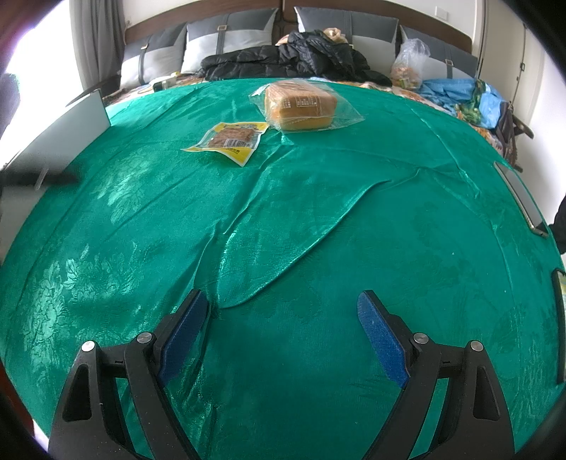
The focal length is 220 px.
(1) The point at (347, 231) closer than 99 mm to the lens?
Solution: No.
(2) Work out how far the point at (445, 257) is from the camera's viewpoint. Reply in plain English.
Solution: Measured from the camera, the point at (445, 257) is 135 mm away.
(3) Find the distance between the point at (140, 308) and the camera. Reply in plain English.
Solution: The point at (140, 308) sits 114 mm from the camera.
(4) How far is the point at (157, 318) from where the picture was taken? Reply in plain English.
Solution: The camera is separated from the point at (157, 318) by 111 mm.
